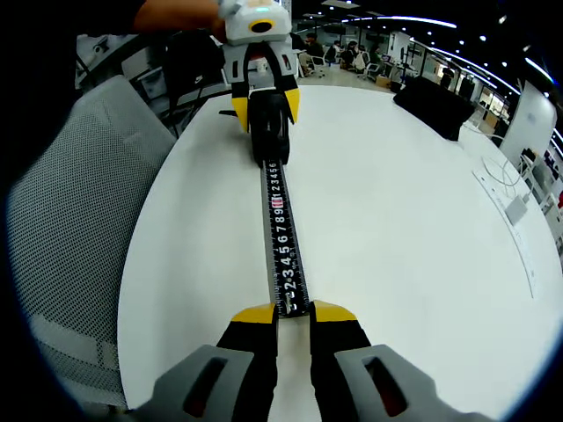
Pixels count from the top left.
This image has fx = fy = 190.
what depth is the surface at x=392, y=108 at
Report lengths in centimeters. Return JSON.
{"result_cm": 39}

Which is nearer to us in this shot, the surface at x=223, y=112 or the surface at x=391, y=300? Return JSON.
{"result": "surface at x=391, y=300"}

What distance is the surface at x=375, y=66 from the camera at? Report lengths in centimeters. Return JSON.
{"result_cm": 314}

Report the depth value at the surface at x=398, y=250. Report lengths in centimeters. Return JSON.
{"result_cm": 15}

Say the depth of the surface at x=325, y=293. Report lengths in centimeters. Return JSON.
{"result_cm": 13}

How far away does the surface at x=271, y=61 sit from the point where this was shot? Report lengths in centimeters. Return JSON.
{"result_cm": 18}

